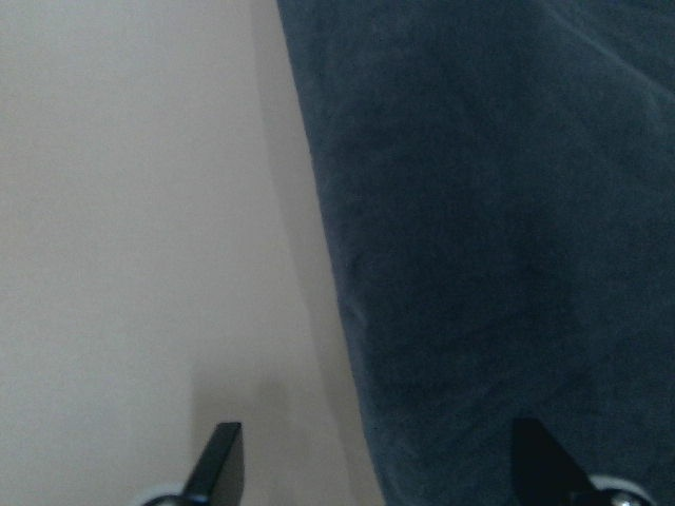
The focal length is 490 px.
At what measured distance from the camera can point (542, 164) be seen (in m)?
0.205

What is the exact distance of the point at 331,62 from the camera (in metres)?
0.199

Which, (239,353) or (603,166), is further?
(603,166)

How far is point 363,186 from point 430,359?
6.9 centimetres

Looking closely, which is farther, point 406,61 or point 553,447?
point 406,61

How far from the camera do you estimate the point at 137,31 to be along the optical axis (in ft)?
0.719

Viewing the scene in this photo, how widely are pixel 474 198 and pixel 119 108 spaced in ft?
0.496

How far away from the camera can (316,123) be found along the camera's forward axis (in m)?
0.194

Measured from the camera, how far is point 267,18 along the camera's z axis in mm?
232

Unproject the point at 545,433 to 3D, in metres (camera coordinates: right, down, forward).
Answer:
(0.054, 0.047, 0.128)

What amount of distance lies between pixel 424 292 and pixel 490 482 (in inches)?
2.76

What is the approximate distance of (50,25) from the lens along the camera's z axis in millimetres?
212

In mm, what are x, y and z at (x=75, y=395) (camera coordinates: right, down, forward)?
(-93, 49, 173)

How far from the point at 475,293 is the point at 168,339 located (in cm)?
11.7

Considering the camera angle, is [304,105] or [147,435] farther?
[304,105]

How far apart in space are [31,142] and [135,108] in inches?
1.67

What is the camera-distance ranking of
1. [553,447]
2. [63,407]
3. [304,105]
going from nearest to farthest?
[553,447] → [63,407] → [304,105]

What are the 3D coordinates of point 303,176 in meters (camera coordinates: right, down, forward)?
(-0.015, -0.034, 0.212)

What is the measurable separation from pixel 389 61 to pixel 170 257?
11.9cm

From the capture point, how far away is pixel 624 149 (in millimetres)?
212

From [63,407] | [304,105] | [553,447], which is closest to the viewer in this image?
[553,447]

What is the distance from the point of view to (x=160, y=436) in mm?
174

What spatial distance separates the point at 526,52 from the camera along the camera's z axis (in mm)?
217
